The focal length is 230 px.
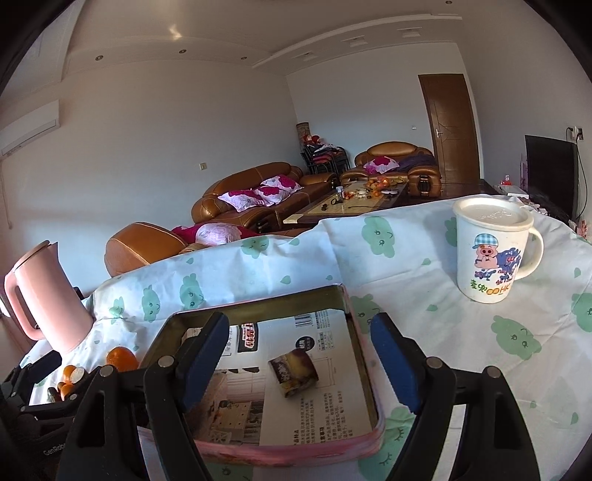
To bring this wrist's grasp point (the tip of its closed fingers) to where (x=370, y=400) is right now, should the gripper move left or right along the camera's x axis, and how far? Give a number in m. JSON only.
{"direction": "right", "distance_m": 0.052}

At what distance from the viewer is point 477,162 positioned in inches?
114.09

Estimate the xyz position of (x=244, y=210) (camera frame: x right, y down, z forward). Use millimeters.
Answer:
(-557, -459, 2287)

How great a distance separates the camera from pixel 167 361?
68 millimetres

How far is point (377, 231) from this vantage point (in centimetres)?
29.5

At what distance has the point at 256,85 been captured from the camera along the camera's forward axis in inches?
124.71

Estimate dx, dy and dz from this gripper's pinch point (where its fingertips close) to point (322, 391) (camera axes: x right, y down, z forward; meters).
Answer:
(0.018, 0.073, 0.029)

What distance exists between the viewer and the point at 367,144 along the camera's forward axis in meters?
3.764

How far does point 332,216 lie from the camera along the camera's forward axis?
62.20 inches

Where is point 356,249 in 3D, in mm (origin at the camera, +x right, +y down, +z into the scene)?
(76, -7, 290)

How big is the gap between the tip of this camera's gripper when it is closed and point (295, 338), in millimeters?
103

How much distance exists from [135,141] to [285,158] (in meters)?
2.670

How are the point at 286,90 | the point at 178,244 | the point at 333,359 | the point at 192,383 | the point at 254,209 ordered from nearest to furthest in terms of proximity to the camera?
the point at 192,383 < the point at 333,359 < the point at 178,244 < the point at 254,209 < the point at 286,90

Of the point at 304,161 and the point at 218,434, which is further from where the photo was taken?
the point at 304,161

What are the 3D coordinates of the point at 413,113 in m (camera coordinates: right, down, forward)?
(2.046, -2.525, 3.082)

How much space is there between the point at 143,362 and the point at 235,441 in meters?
0.113

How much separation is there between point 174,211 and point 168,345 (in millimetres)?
2577

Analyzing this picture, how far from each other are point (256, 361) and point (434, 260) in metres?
0.250

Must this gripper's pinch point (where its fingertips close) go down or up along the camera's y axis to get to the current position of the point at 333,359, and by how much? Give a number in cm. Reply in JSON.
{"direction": "down", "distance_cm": 5.7}

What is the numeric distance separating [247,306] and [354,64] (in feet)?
15.542

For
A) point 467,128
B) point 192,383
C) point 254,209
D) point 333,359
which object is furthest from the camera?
point 467,128

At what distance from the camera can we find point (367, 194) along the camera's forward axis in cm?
189.6

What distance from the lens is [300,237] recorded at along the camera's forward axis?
31.5 centimetres

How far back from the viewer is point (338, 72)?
3.285 metres

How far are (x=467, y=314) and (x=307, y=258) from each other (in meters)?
0.207

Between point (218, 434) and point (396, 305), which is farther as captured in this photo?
point (396, 305)

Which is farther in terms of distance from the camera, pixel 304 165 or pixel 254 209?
pixel 304 165
